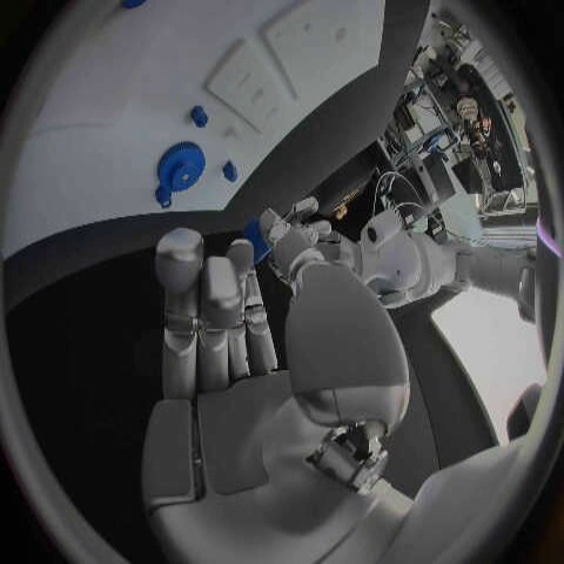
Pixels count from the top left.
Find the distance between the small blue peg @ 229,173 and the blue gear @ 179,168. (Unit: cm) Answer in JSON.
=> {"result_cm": 8.5}
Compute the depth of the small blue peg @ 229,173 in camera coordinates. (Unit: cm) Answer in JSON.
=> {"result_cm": 21.3}
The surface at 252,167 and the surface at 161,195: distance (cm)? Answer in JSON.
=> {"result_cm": 16.3}
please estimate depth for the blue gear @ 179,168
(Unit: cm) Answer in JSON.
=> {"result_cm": 14.3}
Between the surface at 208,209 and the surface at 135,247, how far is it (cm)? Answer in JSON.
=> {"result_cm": 15.3}
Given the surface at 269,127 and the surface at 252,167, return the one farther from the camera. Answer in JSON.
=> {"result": "surface at 252,167"}
